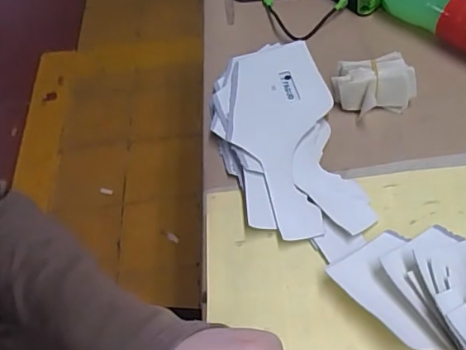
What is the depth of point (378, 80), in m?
0.45
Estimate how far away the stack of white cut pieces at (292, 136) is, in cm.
44.8
